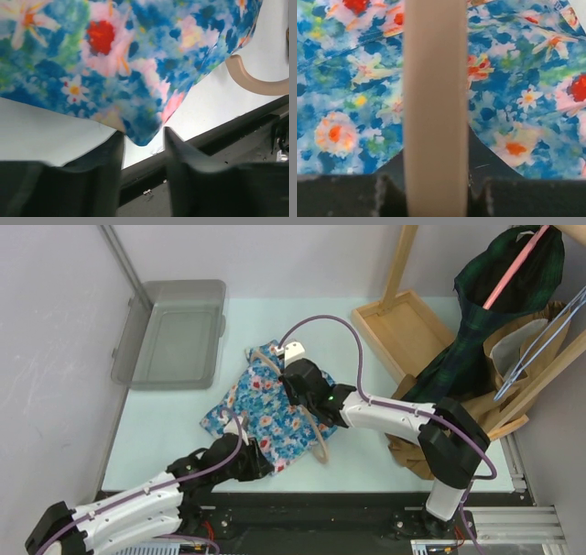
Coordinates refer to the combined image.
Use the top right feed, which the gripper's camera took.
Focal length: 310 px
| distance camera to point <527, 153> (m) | 0.252 |
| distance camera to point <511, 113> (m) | 0.260 |
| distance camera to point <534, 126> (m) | 0.253 |
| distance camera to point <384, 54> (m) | 0.261 |
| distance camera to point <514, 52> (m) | 0.261 |
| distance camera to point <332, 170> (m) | 0.257 |
